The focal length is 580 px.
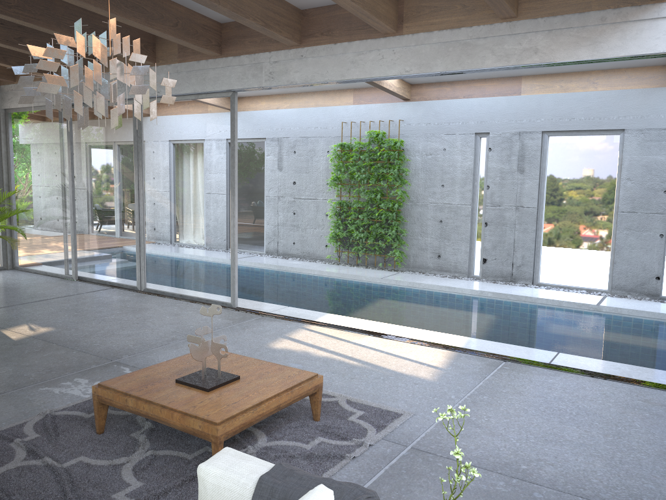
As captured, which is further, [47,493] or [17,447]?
[17,447]

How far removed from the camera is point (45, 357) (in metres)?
5.35

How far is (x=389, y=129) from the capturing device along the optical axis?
10.6 meters

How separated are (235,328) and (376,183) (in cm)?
497

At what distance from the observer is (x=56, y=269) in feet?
30.9

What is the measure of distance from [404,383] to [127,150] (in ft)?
18.3

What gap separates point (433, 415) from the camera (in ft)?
13.8

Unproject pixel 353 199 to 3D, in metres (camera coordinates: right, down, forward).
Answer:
(0.40, -0.97, 11.14)

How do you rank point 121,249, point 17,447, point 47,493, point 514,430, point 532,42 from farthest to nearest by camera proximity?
1. point 121,249
2. point 532,42
3. point 514,430
4. point 17,447
5. point 47,493

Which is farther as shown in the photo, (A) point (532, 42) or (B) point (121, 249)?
(B) point (121, 249)

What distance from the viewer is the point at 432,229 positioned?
33.9ft

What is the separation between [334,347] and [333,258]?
225 inches

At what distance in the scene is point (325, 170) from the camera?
449 inches

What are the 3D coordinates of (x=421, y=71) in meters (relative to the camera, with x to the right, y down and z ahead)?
(0.87, -1.75, 5.64)

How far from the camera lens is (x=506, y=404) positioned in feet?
14.6

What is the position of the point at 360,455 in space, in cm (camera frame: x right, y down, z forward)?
(17, 127, 358)

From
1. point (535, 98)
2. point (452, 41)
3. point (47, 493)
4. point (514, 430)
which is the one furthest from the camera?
point (535, 98)

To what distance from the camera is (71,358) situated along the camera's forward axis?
533 centimetres

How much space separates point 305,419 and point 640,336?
4610 mm

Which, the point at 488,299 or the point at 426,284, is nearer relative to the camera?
the point at 488,299

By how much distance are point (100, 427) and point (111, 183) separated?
5.56 metres

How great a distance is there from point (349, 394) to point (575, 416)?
169 centimetres

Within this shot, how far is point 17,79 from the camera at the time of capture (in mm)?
9343
